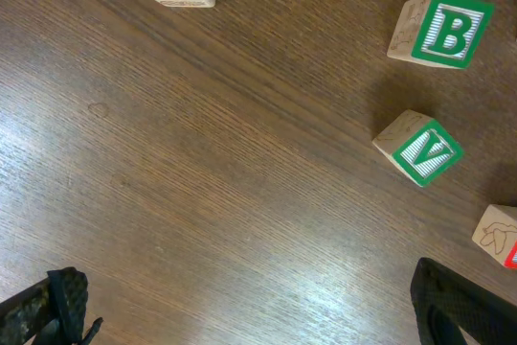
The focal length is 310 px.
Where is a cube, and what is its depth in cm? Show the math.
Pixel: (415, 142)
Edges: (394, 121), (443, 171)
Apparent size = √((443 - 394)² + (171 - 121)²) = 70 px
True size ≈ 4.0 cm
Depth = focal length × true size / apparent size = 310 × 4.0 / 70 = 17.7 cm
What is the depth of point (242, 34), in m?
0.184
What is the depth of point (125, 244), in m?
0.241
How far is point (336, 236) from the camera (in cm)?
22.9
